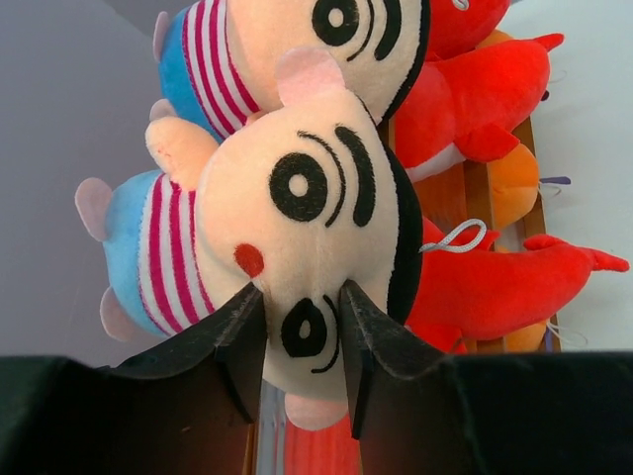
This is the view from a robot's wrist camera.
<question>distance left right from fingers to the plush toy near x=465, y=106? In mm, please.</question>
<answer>115 mm right</answer>
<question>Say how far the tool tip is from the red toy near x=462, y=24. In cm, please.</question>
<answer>Roughly 29.4 cm</answer>
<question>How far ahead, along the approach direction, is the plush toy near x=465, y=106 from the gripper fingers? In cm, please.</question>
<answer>Roughly 17.7 cm</answer>
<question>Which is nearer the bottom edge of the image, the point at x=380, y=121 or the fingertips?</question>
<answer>The fingertips</answer>
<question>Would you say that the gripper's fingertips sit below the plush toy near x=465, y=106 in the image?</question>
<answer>Yes</answer>
